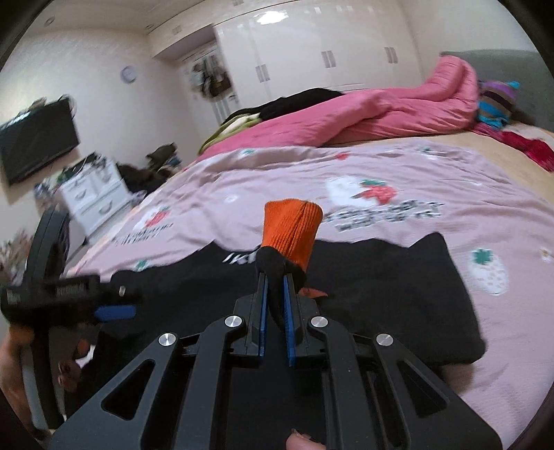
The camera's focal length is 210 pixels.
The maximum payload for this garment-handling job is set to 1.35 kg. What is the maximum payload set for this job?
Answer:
1.35 kg
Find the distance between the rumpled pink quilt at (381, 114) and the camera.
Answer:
75.4 centimetres
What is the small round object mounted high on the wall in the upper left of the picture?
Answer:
A wall clock
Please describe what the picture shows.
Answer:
The picture shows a bedroom in which dark garments and an orange and black item lie on a bed with a pale pink printed sheet, with a bright pink blanket behind them, white cupboards in the background, and black gripper parts in the foreground.
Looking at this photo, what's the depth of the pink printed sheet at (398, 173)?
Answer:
42.1 centimetres
